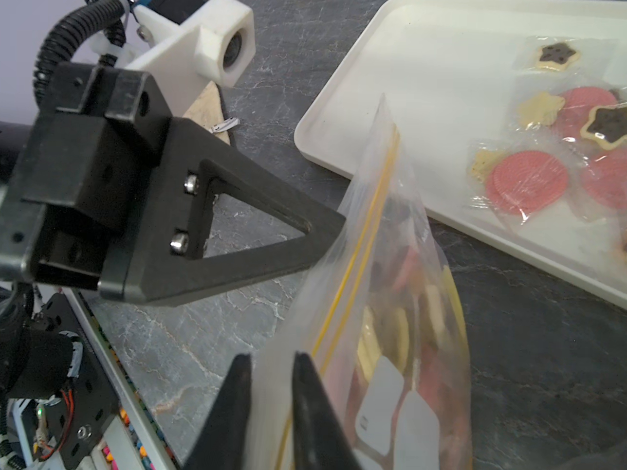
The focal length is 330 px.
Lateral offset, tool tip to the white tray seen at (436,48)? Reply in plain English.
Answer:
181 millimetres to the right, roughly.
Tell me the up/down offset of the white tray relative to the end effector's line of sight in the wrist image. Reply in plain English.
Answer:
57 millimetres up in the wrist view.
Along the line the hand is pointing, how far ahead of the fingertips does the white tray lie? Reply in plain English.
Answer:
It's 323 millimetres.
